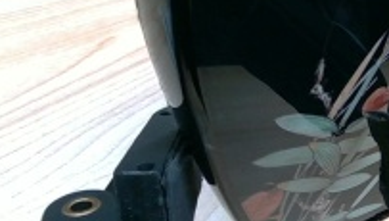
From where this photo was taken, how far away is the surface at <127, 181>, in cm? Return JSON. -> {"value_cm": 7.7}
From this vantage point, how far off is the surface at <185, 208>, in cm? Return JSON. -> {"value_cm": 8.8}
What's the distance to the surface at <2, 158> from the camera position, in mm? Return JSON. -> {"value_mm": 183}
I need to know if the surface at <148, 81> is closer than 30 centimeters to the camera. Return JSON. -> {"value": true}
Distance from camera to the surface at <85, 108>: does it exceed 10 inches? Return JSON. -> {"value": false}
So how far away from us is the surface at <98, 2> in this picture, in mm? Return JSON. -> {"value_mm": 261}
